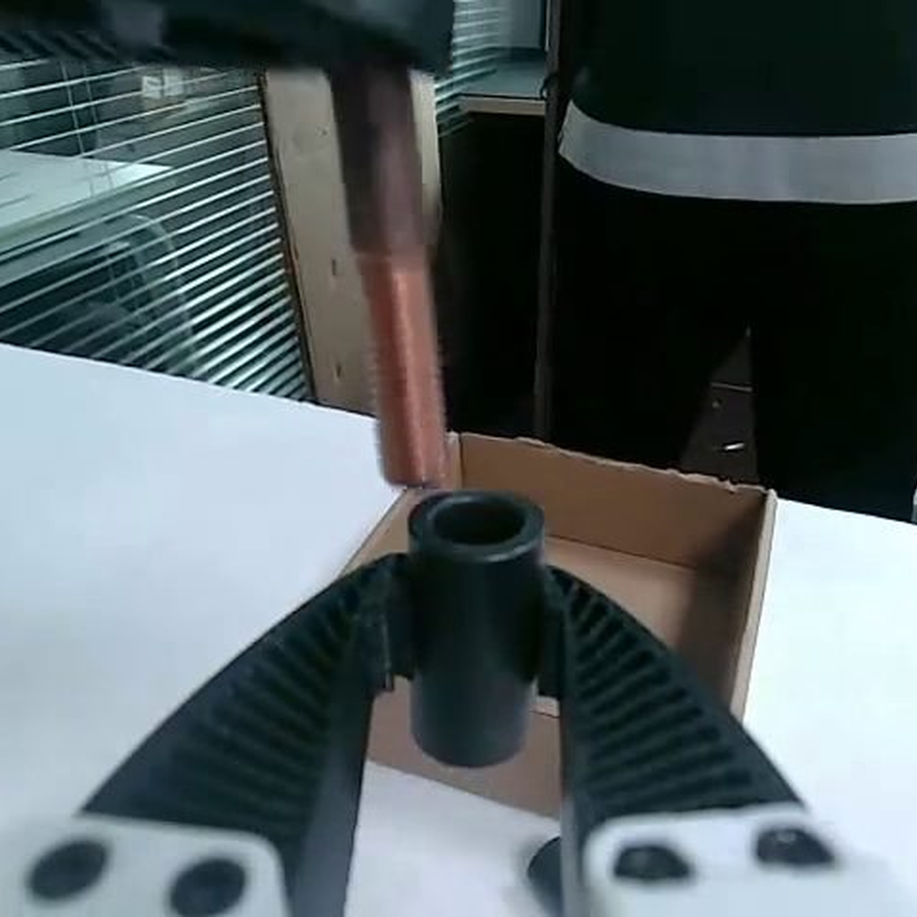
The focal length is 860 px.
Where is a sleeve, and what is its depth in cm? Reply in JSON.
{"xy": [474, 574], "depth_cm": 12.4}
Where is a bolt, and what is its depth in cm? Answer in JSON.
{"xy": [398, 327], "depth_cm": 11.6}
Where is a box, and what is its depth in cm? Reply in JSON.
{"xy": [725, 554], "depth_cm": 40.2}
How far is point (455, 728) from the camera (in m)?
0.138
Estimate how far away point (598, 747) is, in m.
0.093
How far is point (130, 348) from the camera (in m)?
1.026
